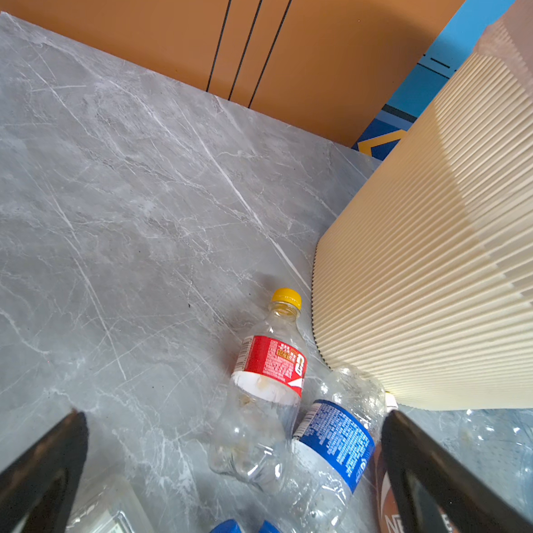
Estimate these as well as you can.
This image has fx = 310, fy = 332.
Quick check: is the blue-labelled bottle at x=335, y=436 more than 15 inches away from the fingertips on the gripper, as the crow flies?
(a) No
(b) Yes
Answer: a
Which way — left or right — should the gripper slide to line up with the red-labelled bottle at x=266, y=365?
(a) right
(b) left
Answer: a
